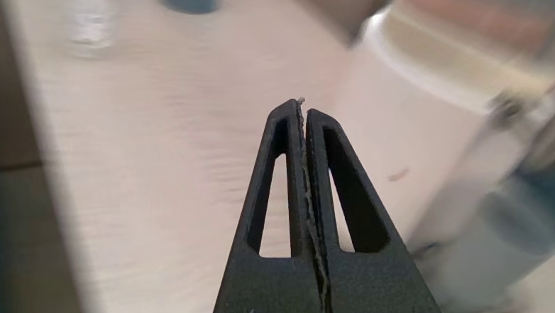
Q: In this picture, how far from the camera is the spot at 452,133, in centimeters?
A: 45.4
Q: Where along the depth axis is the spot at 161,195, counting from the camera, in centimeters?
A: 55.8
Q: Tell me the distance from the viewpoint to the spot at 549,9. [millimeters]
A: 393
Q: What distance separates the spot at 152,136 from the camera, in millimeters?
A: 631
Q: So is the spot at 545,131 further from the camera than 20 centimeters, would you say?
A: yep
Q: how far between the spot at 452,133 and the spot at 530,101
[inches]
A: 2.9
